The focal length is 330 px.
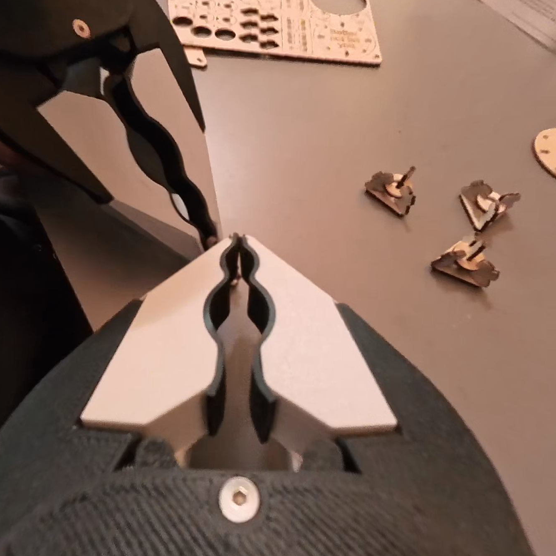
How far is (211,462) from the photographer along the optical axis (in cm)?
15.1

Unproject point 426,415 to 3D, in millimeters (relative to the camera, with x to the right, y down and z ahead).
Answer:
(28, 27, 71)

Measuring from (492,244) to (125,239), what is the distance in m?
0.225

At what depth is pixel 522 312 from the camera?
0.209m

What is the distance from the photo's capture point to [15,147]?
0.109 metres

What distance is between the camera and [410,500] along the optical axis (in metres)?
0.054

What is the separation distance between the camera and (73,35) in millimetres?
114

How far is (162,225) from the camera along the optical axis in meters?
0.150

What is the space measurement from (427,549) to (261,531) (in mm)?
22

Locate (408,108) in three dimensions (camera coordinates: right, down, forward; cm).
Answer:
(9.8, -13.2, 26.8)

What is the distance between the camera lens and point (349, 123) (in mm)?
253

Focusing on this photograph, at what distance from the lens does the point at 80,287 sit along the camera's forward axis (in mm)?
171

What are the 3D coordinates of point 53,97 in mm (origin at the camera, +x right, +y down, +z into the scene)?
(-84, -67, 114)

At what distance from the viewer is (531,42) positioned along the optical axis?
32.8 cm

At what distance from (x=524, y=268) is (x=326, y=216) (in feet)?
0.403
